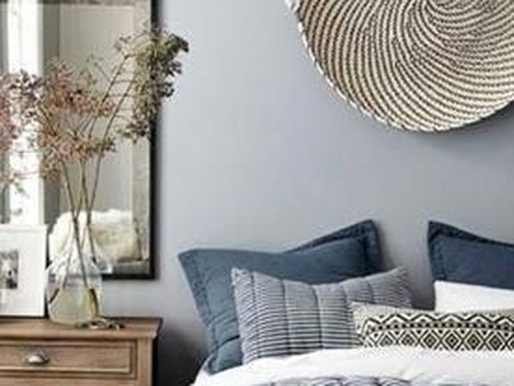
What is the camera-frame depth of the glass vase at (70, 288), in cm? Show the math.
Edges: (75, 251), (75, 326)
Real size parallel to the image plane ≈ 24.7 cm
Size in the image = 326 − 251 = 75 px
Focal length ≈ 1480 px
Depth = focal length × real size ÷ size in the image = 1480 × 24.7 ÷ 75 = 487.4 cm
